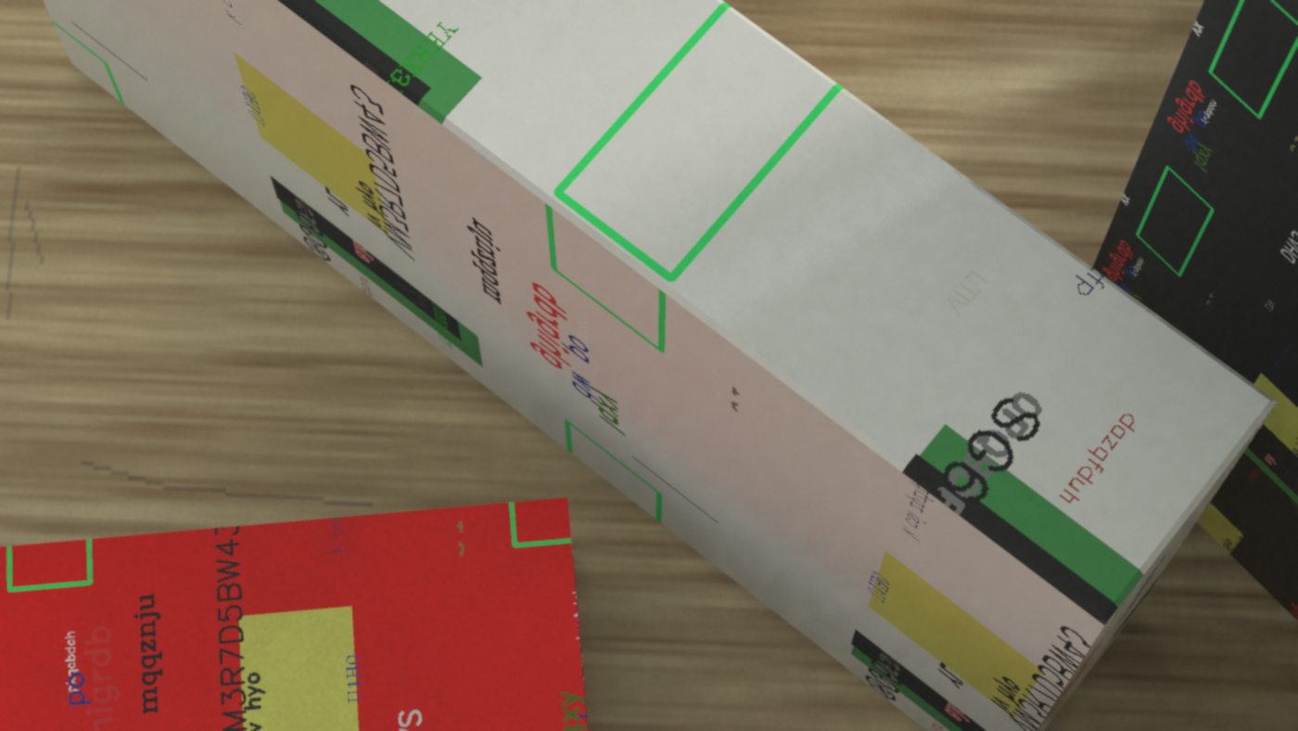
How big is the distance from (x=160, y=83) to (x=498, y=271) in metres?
0.078

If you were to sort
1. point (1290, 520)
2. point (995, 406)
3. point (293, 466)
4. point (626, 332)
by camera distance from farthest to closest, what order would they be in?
1. point (293, 466)
2. point (1290, 520)
3. point (626, 332)
4. point (995, 406)

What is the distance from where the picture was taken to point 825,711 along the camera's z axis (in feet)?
1.352

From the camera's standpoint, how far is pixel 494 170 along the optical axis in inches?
13.23

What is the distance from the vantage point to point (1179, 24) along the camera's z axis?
452mm

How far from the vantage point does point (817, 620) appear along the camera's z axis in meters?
0.403

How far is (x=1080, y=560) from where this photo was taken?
31.6cm

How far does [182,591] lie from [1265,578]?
0.164 m

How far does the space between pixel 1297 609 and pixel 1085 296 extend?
0.108 meters

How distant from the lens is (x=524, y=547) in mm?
388

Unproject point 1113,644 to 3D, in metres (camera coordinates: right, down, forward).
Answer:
(0.072, 0.043, 0.416)

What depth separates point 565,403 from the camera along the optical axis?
0.404m

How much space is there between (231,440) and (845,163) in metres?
0.135

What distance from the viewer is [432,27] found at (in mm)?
340

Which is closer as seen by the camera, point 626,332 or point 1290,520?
point 626,332

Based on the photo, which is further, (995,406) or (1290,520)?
(1290,520)

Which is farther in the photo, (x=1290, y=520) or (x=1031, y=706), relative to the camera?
(x=1290, y=520)

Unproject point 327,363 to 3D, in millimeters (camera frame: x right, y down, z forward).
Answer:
(-51, 0, 431)

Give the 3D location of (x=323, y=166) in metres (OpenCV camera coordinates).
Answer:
(-0.047, -0.029, 0.391)

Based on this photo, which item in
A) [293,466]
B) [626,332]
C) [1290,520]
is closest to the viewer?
[626,332]

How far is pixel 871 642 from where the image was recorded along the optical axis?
392mm

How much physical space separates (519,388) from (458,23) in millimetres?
89

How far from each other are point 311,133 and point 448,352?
0.192 feet
